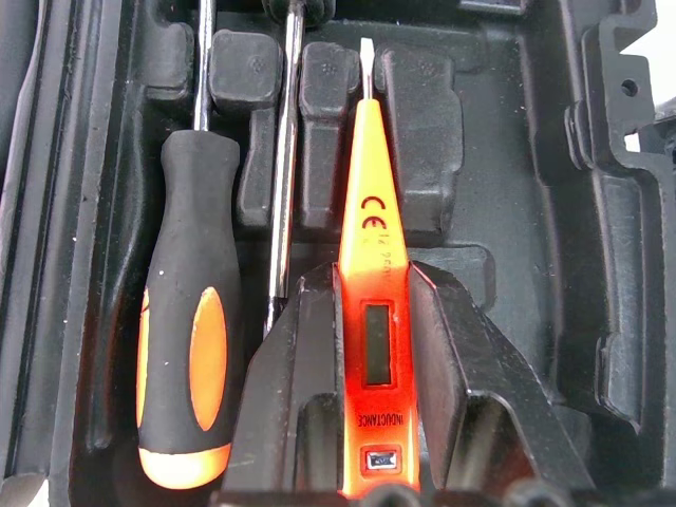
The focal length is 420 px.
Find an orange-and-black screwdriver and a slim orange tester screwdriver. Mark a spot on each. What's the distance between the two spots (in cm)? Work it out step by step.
Orange-and-black screwdriver: at (190, 318), depth ≈ 9.1 cm
Slim orange tester screwdriver: at (374, 275), depth ≈ 9.2 cm
Gap across the image ≈ 4.1 cm
Depth gap = 9.2 - 9.1 = 0.1 cm
Distance = sqrt(gap across the image^2 + depth gap^2) = sqrt(4.1^2 + 0.1^2) = 4.1 cm
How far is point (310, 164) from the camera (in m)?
0.106
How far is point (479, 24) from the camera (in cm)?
12.9
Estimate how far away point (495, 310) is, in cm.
11.9
